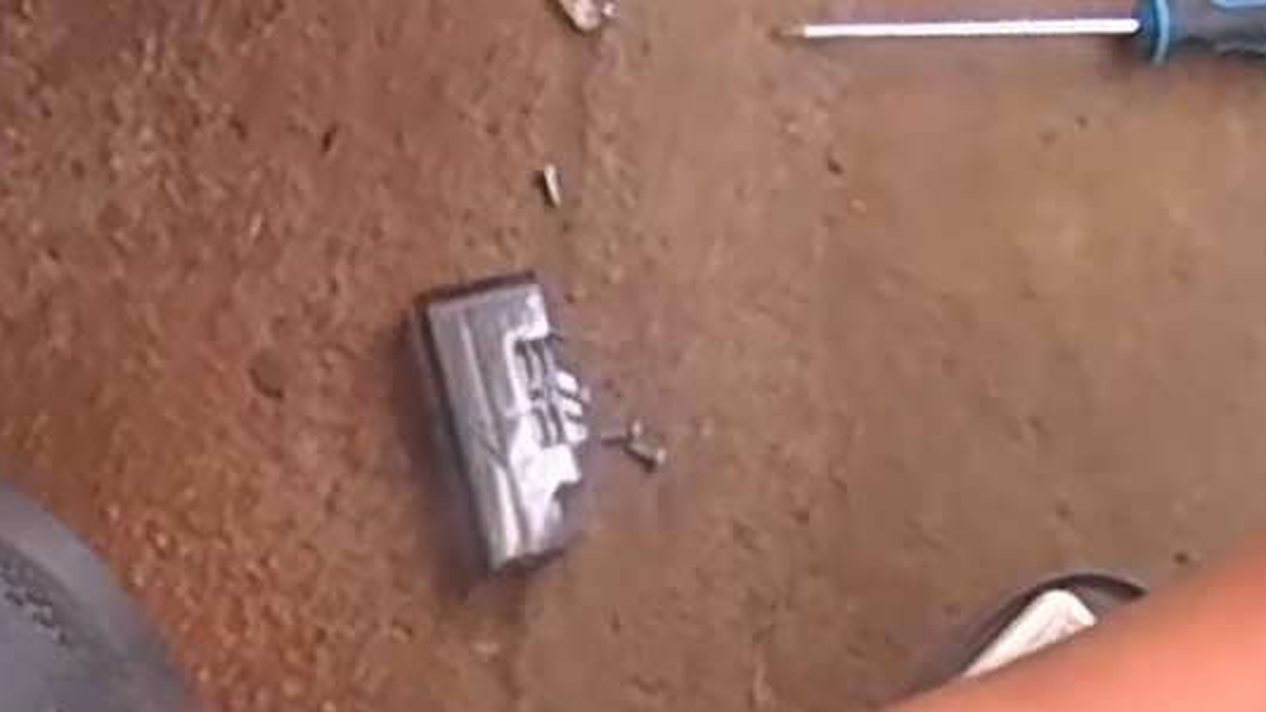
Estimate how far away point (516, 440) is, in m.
0.628
